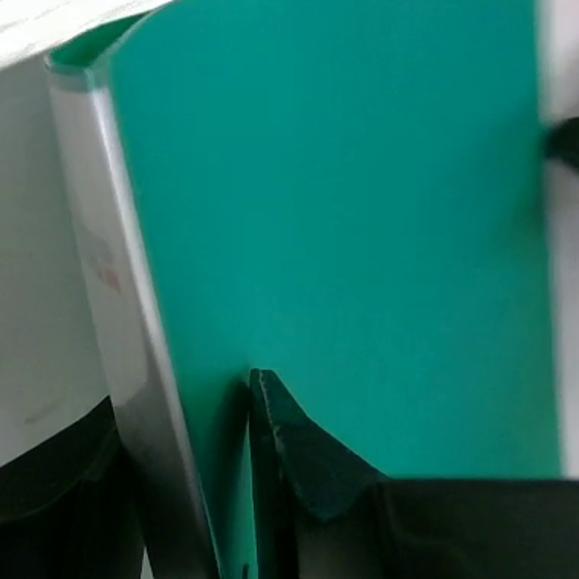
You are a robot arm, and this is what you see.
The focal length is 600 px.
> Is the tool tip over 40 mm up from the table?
Nope.
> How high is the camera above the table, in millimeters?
148
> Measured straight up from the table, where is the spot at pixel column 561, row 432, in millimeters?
0
